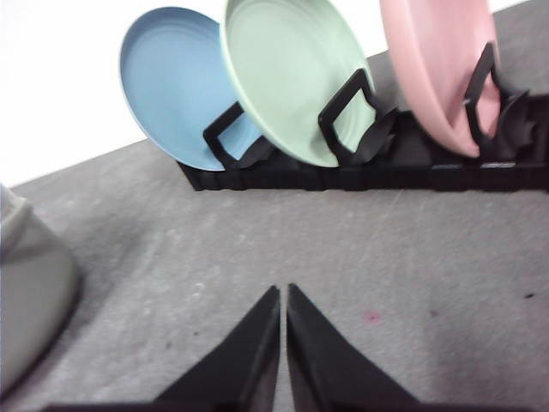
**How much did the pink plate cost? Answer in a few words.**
Can't tell from the photo

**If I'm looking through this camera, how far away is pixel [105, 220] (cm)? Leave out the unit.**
54.5

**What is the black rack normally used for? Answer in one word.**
Drying

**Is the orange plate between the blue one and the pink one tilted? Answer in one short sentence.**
The plate between them is tilted, but it is pale green, not orange.

